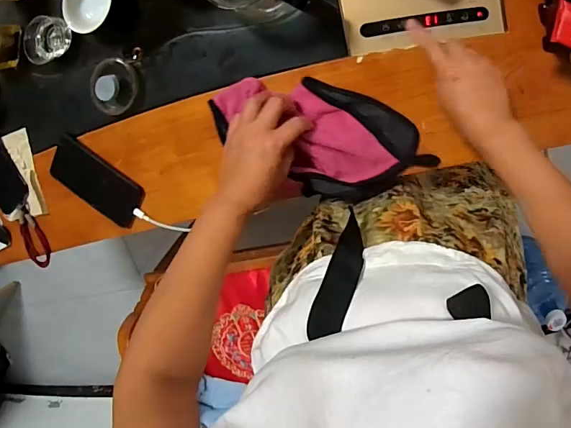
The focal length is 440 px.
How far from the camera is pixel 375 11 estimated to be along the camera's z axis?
19.40 inches

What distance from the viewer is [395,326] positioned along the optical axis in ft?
1.105

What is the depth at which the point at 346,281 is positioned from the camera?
408mm

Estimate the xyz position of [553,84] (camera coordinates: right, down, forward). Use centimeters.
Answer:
(34.4, -17.5, 48.6)

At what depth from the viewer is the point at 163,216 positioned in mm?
664

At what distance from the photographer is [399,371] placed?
27.3 centimetres

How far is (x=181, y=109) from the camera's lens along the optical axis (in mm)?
579

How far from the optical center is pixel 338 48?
1.745 feet

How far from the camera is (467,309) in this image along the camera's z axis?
0.338m

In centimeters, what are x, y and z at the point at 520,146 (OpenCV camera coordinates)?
(22.7, -6.7, 38.4)

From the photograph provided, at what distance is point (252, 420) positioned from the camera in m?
0.281

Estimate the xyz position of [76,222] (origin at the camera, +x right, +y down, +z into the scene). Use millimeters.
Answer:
(-353, 14, 680)

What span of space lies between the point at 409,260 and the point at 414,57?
26.2 centimetres

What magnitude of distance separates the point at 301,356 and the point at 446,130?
0.359 meters

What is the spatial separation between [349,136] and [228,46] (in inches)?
7.89
